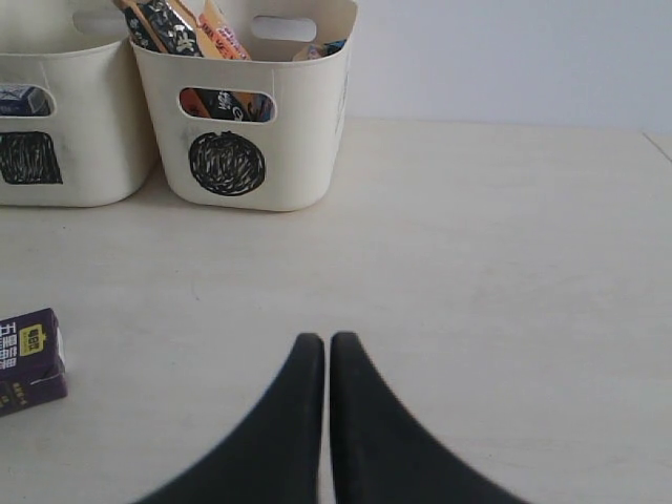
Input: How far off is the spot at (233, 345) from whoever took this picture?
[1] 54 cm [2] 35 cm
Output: [2] 35 cm
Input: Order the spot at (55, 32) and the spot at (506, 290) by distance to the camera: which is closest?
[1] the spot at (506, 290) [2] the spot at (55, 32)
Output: [1] the spot at (506, 290)
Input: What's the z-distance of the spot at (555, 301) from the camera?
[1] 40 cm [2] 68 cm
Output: [1] 40 cm
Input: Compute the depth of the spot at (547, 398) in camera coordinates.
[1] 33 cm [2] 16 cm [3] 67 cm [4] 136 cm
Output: [1] 33 cm
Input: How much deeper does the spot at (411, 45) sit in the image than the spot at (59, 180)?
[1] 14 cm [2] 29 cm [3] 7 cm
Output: [1] 14 cm
